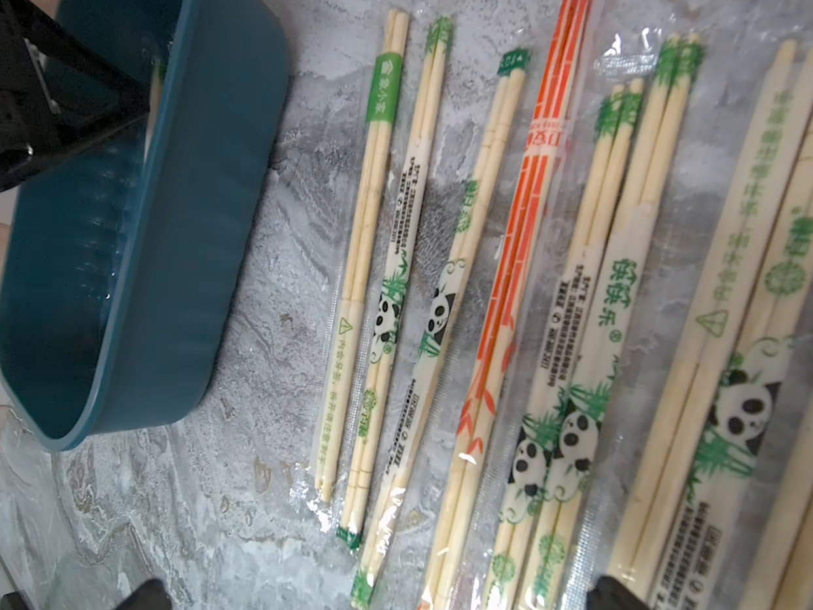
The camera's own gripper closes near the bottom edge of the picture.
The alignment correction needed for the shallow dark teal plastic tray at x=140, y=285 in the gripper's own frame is 0.109 meters to the left and 0.028 meters up.
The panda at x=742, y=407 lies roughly 0.101 meters from the fingertips.
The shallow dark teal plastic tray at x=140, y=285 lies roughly 0.165 meters from the fingertips.
